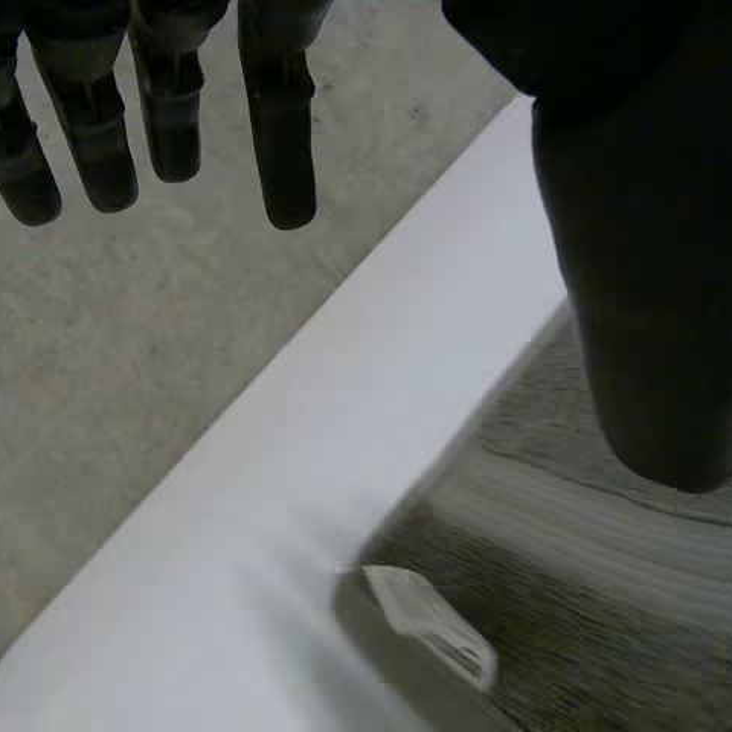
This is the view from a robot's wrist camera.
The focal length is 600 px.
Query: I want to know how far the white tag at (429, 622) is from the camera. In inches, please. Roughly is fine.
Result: Roughly 10 inches
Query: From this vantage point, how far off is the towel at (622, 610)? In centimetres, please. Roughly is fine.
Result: Roughly 19 centimetres
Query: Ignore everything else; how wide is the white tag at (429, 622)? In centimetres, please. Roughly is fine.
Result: Roughly 2 centimetres
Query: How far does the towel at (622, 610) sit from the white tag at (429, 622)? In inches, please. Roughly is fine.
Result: Roughly 3 inches
